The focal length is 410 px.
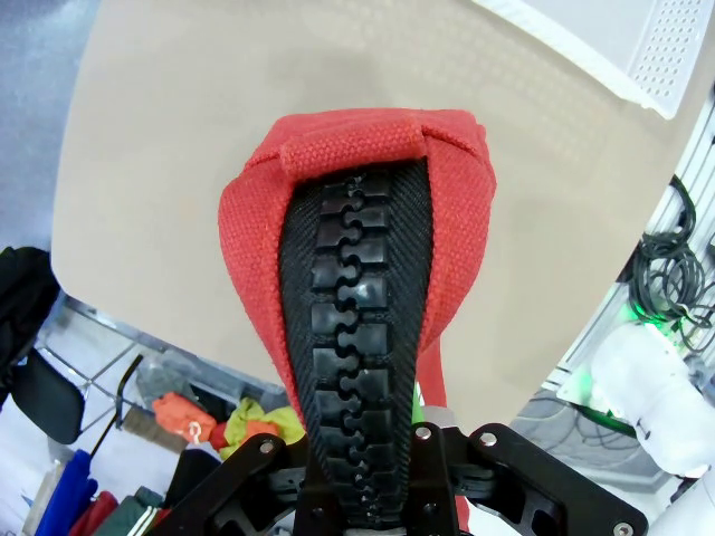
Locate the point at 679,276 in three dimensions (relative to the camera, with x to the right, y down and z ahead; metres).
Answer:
(0.513, 0.003, 0.502)

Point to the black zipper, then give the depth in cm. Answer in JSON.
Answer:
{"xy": [351, 335], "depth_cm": 6.8}

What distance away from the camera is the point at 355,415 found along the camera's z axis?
0.070 m

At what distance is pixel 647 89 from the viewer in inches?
10.42

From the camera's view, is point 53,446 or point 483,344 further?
point 53,446

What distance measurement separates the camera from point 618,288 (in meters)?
0.530

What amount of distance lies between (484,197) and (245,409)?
1.571m

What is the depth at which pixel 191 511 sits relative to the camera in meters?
0.079

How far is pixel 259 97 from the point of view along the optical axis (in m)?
0.313

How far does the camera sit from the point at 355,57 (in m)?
0.299

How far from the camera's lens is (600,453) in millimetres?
1723

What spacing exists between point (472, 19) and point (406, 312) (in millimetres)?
317

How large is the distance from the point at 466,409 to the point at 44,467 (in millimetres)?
3299

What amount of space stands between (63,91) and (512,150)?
1.566 metres

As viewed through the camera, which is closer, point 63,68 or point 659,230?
point 659,230

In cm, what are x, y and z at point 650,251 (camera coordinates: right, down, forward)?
(43.2, -3.4, 49.0)

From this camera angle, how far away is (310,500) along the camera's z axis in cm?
8.0

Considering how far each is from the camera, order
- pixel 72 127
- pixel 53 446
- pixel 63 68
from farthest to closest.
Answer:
pixel 53 446 > pixel 63 68 > pixel 72 127
